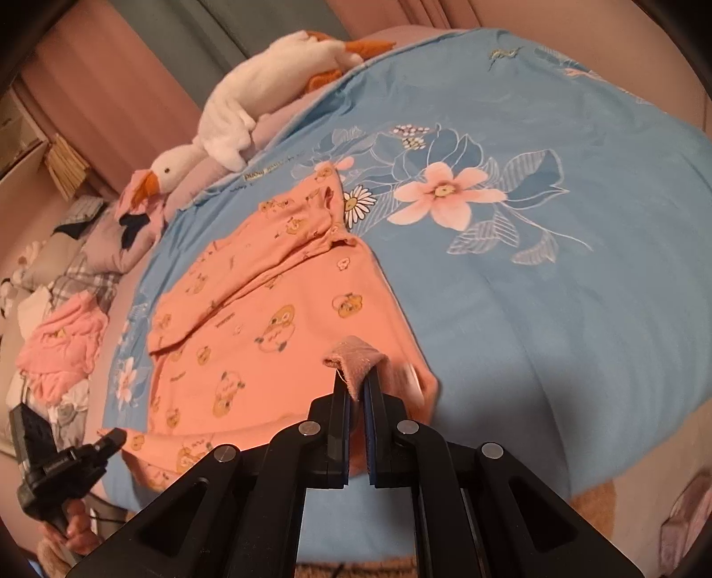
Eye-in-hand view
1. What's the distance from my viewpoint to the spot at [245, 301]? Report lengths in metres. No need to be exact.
Roughly 0.29 metres.
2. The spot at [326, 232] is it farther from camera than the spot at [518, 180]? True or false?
True.
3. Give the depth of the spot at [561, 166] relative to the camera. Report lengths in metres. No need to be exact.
Roughly 0.19 metres.
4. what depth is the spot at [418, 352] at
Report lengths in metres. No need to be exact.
Roughly 0.17 metres.
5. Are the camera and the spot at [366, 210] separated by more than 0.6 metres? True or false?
False.
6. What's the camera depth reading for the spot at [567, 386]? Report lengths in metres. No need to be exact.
Roughly 0.12 metres.
